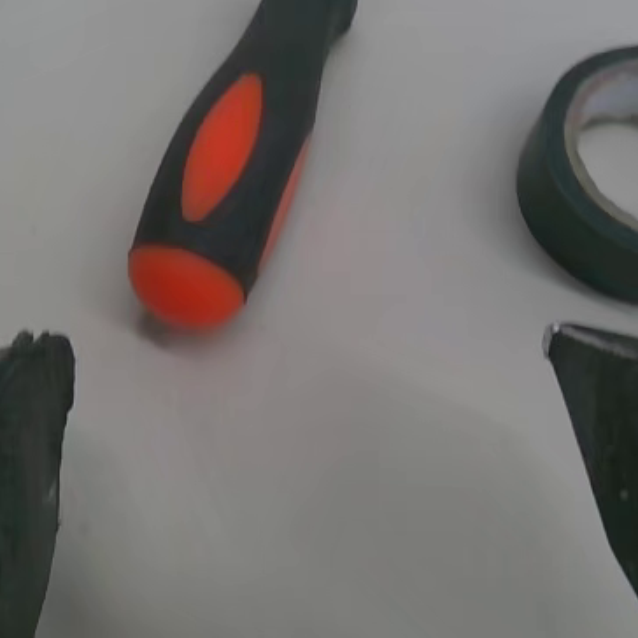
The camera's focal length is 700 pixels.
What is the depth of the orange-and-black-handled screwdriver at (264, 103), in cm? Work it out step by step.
Actual size: about 2.2 cm
Opposite edges: (210, 82), (312, 123)
Size in pixels = sqrt((312 - 210)^2 + (123 - 82)^2) = 110 px
Depth = focal length * actual size / size in pixels = 700 * 2.2 / 110 = 14.0 cm
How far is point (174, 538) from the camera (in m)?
0.118
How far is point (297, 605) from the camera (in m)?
0.111
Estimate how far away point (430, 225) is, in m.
0.145
